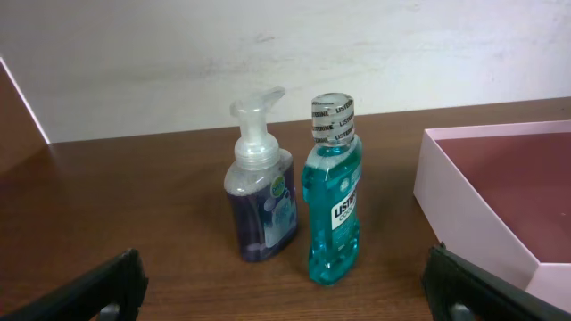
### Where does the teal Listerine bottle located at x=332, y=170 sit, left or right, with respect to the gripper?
From the hand's current position, the teal Listerine bottle located at x=332, y=170 is to the right.

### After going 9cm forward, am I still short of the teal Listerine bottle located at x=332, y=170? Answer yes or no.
yes

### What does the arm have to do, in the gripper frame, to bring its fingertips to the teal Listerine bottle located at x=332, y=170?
The TCP reaches the teal Listerine bottle located at x=332, y=170 after a tool-frame translation of 3.4cm to the right, 2.7cm down and 11.5cm forward.

